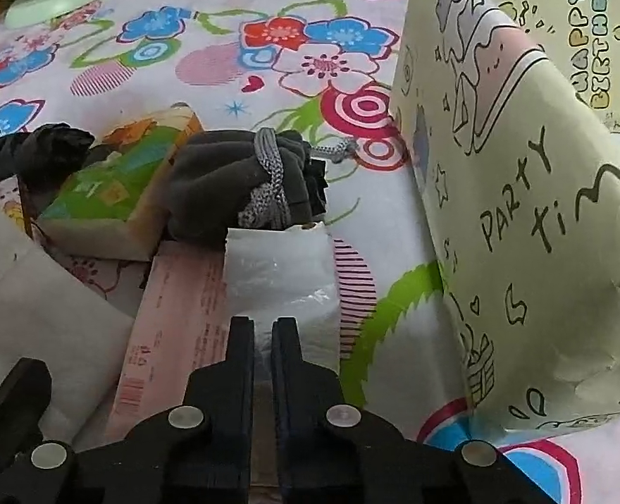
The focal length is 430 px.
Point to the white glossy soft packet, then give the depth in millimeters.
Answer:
(283, 285), 132 millimeters

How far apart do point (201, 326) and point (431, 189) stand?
9.2 cm

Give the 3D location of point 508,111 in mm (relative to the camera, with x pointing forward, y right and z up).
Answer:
(83, 44, 29)

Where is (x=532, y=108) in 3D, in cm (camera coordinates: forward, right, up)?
(7.4, 4.5, 2.7)

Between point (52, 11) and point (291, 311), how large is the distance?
49.6cm

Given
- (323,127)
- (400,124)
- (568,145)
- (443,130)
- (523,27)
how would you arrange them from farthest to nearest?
(323,127), (400,124), (523,27), (443,130), (568,145)

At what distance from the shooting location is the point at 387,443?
0.07 m

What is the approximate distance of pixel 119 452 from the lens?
67mm

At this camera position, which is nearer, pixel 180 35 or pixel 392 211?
pixel 392 211

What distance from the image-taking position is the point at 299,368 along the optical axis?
0.10 meters

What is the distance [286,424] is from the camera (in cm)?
8.2

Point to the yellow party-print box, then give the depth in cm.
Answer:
(544, 190), 7.3 cm

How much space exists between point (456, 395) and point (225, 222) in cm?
9.8

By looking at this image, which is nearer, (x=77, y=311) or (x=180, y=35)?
(x=77, y=311)

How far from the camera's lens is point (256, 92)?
0.801 ft

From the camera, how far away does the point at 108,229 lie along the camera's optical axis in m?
0.15

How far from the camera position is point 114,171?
0.535 ft

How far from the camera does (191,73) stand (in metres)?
0.26

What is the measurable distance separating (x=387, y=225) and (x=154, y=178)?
3.77 inches

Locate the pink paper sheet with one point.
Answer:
[178, 303]
